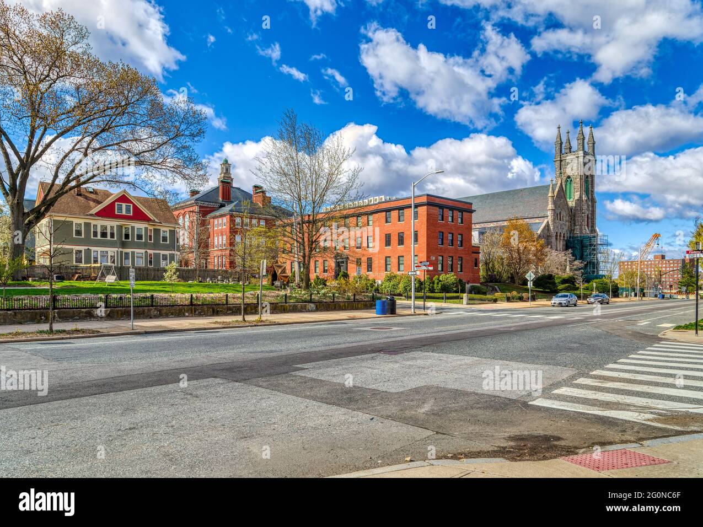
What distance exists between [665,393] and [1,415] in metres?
11.0

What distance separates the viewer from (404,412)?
23.2 ft

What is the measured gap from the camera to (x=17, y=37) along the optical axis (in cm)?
2665

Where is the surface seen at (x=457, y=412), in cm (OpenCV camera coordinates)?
(164, 231, 712)

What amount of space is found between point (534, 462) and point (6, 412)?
23.8 feet

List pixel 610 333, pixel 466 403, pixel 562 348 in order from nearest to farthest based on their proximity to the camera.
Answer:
pixel 466 403 < pixel 562 348 < pixel 610 333

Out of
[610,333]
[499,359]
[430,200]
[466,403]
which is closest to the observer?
[466,403]

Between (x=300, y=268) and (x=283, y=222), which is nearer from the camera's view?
(x=283, y=222)

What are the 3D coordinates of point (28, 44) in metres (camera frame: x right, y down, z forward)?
(-18.91, -12.82, 26.78)

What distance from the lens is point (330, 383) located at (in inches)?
355

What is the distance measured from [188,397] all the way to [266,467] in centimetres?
349

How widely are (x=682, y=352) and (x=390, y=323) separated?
13141 millimetres

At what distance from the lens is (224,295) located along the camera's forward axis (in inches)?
1230

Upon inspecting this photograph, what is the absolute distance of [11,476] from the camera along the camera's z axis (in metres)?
4.40

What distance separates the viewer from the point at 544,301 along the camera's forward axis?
57.6m

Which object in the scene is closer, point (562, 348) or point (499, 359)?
point (499, 359)

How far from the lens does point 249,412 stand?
6.87 metres

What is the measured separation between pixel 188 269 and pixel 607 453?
49938 mm

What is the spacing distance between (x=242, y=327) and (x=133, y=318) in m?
5.63

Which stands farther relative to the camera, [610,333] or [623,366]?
[610,333]

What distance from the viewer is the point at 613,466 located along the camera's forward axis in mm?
4746

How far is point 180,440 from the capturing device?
5.56 metres
